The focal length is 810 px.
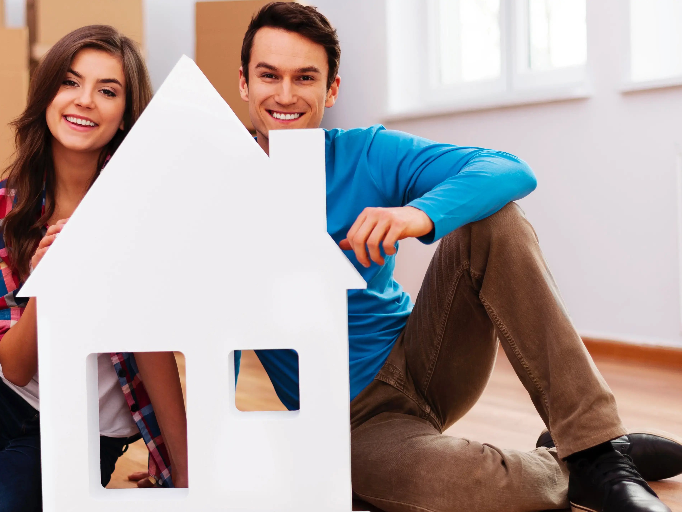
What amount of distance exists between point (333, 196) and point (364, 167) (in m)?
0.07

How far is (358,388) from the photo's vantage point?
123cm

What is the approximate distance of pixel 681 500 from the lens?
4.01 feet

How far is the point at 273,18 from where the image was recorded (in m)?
1.31

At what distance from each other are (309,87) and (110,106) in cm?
33

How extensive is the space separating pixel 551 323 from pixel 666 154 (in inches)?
62.4

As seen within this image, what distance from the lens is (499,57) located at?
3.05 metres

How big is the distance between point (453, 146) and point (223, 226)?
0.50 metres

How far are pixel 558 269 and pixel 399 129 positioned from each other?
962mm

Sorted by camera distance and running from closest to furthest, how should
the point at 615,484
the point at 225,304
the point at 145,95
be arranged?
the point at 225,304, the point at 615,484, the point at 145,95

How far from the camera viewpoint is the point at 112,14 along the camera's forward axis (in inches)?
111

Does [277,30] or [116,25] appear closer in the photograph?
[277,30]

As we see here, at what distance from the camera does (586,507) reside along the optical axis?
107 centimetres

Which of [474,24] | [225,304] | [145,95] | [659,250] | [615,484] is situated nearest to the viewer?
[225,304]

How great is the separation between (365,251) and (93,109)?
477mm

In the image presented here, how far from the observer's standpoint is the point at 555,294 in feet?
3.46

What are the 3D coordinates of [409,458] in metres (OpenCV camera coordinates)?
(0.09, 0.28, 1.11)

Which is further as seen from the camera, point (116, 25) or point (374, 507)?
point (116, 25)

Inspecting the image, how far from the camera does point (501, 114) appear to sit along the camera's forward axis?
2885mm

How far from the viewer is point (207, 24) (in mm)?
2881

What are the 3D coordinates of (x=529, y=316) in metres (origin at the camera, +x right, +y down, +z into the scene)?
(0.24, 0.08, 1.07)

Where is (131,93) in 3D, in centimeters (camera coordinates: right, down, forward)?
(-31, -24, 117)

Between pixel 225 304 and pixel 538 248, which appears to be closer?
pixel 225 304
